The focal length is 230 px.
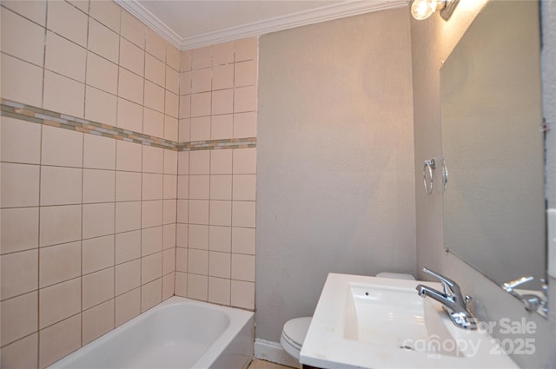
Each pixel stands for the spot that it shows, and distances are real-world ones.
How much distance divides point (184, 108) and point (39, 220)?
51.1 inches

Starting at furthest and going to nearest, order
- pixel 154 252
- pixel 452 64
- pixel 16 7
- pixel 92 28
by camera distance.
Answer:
pixel 154 252 → pixel 92 28 → pixel 16 7 → pixel 452 64

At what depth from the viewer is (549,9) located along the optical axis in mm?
471

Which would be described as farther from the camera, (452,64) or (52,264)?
(52,264)

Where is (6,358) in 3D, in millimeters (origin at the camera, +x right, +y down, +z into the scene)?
(-1252, 801, 1050)

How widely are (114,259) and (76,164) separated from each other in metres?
0.65

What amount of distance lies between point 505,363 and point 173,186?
7.00ft

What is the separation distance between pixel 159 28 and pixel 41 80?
0.99 m

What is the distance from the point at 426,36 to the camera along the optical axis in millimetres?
1232

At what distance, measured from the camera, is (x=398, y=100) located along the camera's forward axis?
154 centimetres

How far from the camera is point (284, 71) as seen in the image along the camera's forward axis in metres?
1.79

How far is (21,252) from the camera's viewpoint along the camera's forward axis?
1099 mm

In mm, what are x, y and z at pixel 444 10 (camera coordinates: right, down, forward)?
(718, -750, 982)

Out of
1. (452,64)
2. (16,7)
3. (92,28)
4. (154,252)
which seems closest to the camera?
(452,64)

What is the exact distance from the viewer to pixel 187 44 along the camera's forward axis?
2.02 metres

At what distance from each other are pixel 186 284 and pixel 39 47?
1.84m

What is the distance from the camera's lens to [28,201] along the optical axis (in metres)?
1.13

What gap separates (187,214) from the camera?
2.01 meters

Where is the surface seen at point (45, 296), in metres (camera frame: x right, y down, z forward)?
(-1.21, 0.58, 1.19)

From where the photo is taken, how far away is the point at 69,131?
4.25 feet

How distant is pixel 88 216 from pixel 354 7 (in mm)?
2233

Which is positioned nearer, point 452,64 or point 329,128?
point 452,64

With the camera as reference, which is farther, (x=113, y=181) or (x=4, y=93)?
(x=113, y=181)
